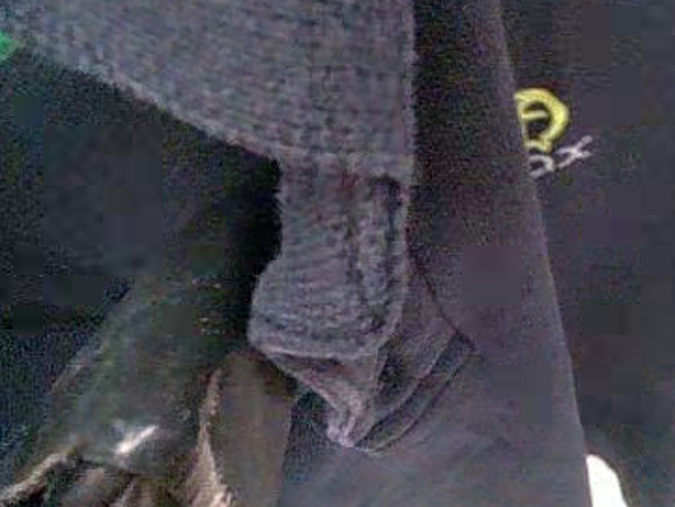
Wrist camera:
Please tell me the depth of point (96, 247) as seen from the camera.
Roughly 106 millimeters.
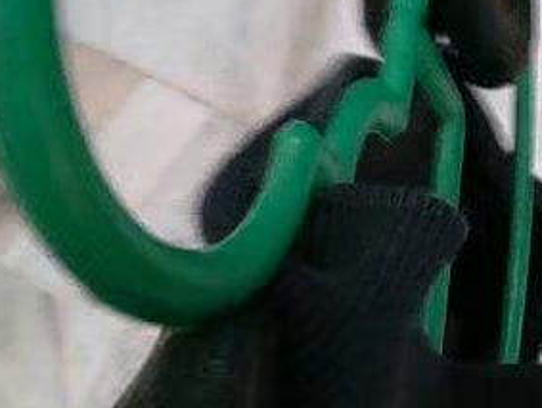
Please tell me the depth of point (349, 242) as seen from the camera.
Roughly 82 millimeters.
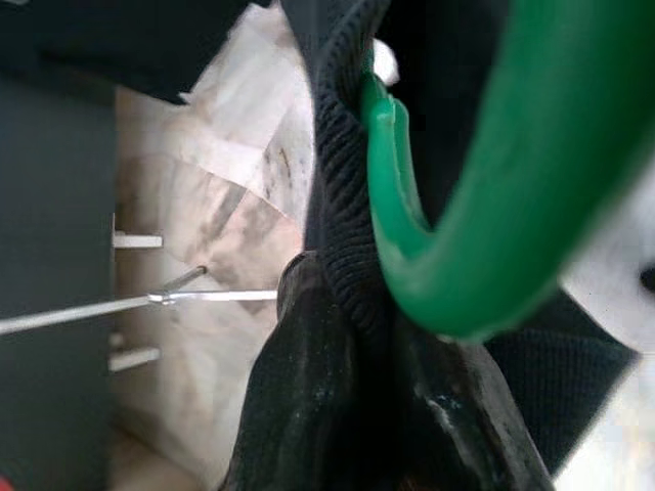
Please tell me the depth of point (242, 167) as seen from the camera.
Roughly 1182 millimeters.
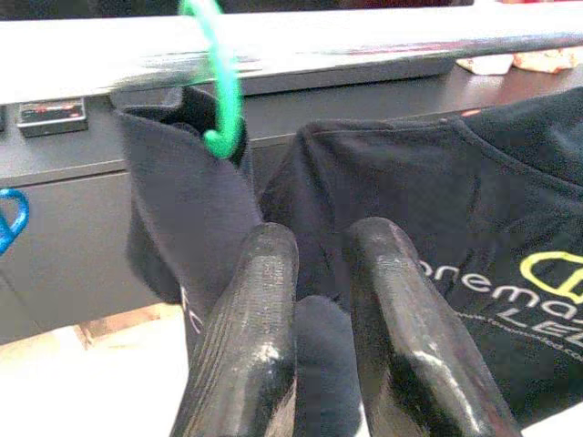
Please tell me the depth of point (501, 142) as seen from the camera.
Roughly 227 millimeters.
